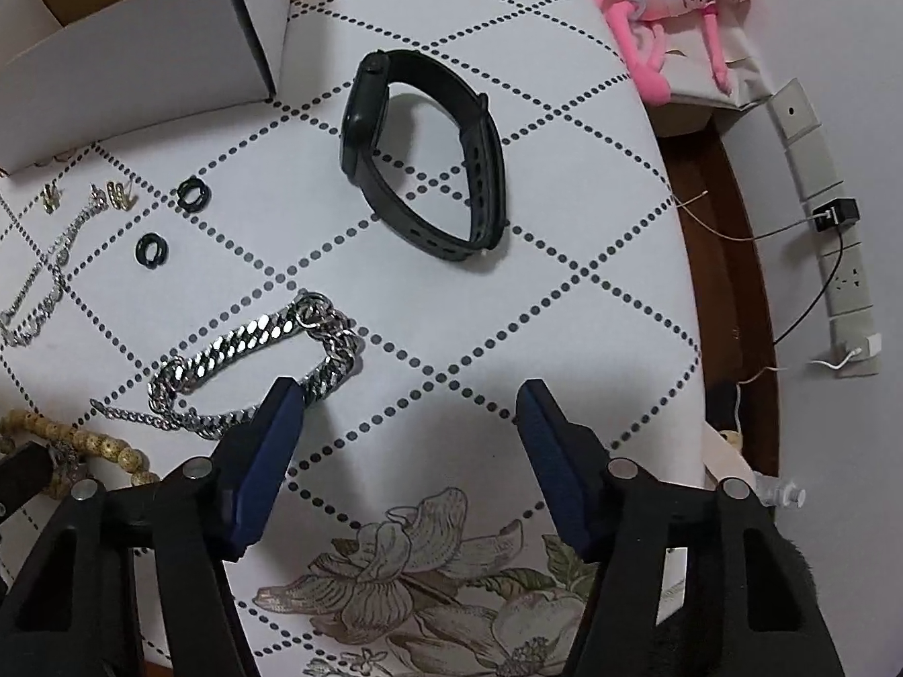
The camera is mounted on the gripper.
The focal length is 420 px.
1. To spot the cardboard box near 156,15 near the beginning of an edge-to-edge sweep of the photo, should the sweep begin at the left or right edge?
Left.
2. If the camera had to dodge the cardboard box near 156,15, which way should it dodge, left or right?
Right.
